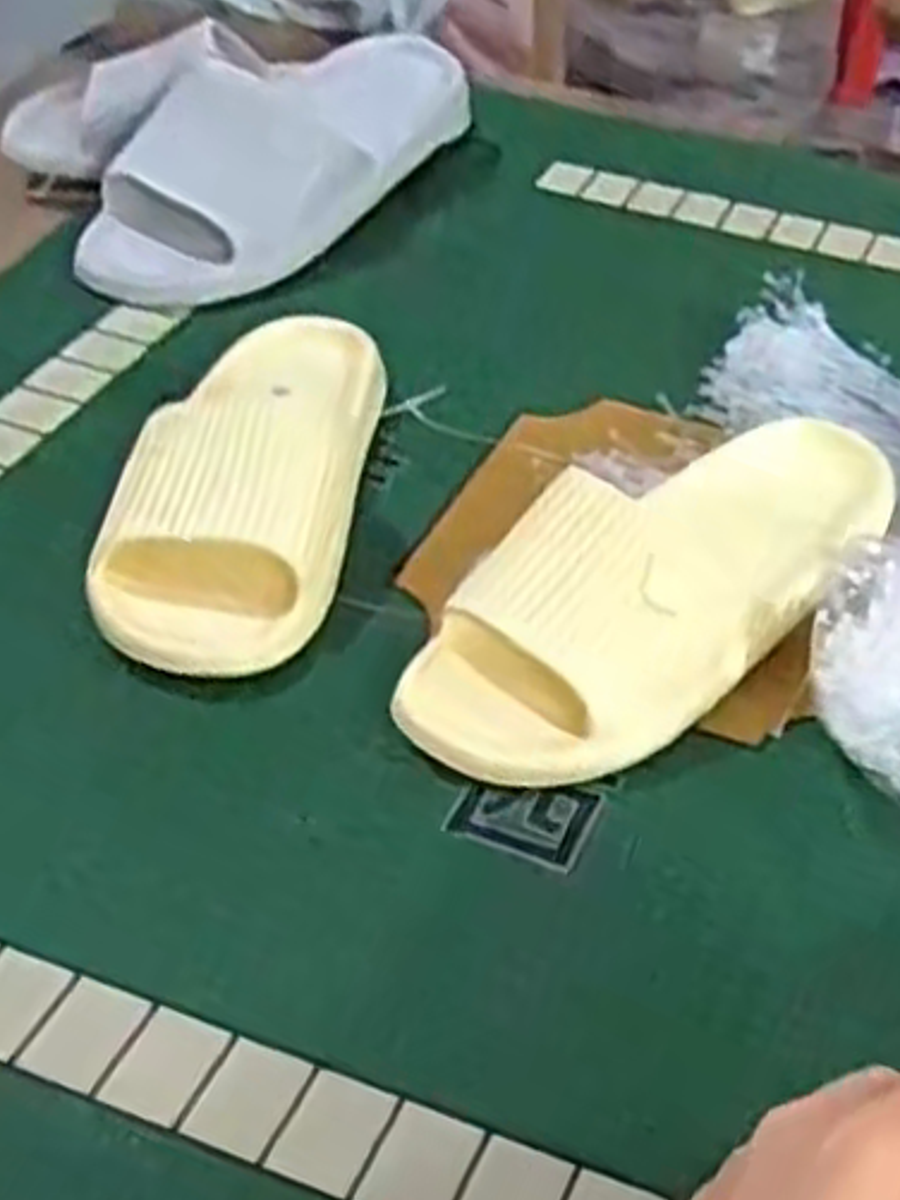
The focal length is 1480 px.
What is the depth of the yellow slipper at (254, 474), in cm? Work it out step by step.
Opposite edges: (299, 314), (178, 677)
True size across the view ≈ 17.8 cm
Size in the image = √((299 - 178)² + (677 - 314)²) = 383 px
Depth = focal length × true size / size in the image = 1480 × 17.8 / 383 = 68.8 cm
